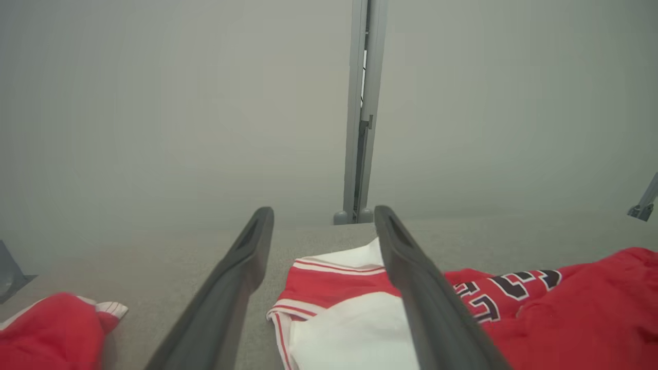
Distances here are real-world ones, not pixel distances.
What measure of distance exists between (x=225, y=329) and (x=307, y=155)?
1.949 feet

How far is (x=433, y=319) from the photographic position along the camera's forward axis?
60mm

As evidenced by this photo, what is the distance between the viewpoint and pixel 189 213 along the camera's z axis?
66.6 centimetres

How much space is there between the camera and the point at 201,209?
2.187 feet

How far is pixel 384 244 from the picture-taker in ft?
0.307

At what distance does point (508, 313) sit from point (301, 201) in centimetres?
53.4

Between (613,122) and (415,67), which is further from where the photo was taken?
(613,122)

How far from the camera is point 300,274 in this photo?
0.289 metres

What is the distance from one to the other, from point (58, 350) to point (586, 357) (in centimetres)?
42.3

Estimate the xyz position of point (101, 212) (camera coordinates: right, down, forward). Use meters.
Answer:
(-0.597, 0.044, 0.636)

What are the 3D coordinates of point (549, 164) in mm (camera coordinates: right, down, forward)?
(651, -92, 730)

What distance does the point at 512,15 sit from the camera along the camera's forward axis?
1.813ft

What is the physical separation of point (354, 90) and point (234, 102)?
0.907 ft

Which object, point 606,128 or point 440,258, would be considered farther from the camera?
point 606,128

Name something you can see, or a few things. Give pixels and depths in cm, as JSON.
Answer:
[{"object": "white sleeve", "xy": [350, 334], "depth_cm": 21.3}]

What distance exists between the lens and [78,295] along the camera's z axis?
0.277 metres

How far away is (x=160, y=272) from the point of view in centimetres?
31.4

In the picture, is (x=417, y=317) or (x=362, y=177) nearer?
(x=417, y=317)
